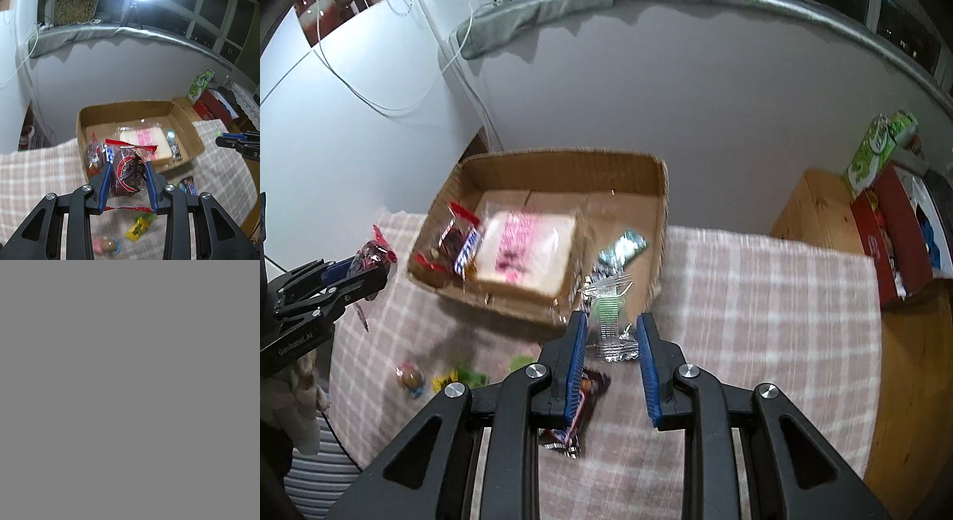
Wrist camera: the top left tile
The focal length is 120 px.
Depth reading at the yellow candy @ (137, 229)?
6.7 inches.
Can you tell how far the red-trimmed dark snack packet @ (130, 176) is from the camera?
4.1 inches.
Distance of the yellow candy @ (137, 229) relative to the red-trimmed dark snack packet @ (130, 176)?
6.1 inches.
is the camera less than 8 inches away from the spot at pixel (138, 31)
True or false?
False.
What's the additional depth of the spot at pixel (49, 98) compared with the spot at pixel (91, 162)?
14.3 inches.
Give the depth of the spot at pixel (170, 95) relative to the camera.
34.5 inches.
Quick one: depth of the spot at pixel (230, 96)?
32.8 inches.
